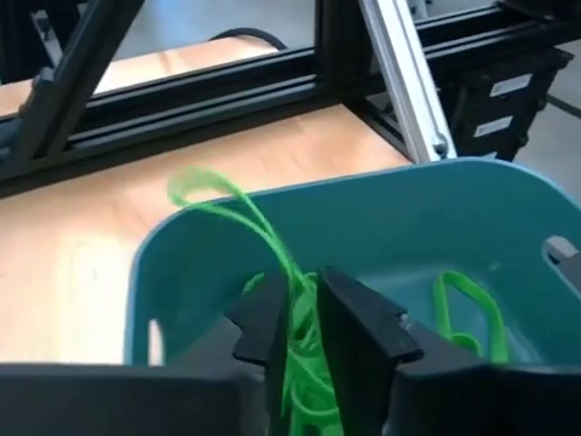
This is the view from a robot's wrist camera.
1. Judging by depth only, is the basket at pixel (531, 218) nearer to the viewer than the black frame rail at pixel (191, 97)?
Yes.
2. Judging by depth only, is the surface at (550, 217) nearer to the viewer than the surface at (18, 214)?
Yes.
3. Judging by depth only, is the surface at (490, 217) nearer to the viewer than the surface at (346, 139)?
Yes.
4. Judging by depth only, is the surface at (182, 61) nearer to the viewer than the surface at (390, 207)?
No.
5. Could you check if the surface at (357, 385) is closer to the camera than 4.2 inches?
Yes.
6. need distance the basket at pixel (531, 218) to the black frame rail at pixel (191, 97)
9.3 inches.
